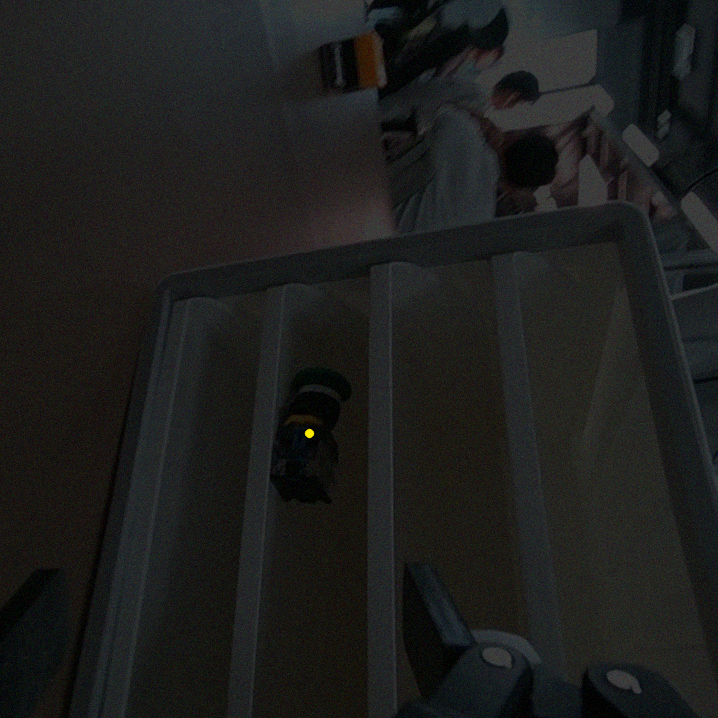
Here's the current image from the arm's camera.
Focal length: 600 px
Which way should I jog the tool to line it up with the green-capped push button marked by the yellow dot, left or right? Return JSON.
{"value": "right"}
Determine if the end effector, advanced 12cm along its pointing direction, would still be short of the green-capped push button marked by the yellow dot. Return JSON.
{"value": true}
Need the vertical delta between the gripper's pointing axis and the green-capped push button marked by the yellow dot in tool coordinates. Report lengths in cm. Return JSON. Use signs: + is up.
{"up_cm": 0.3}
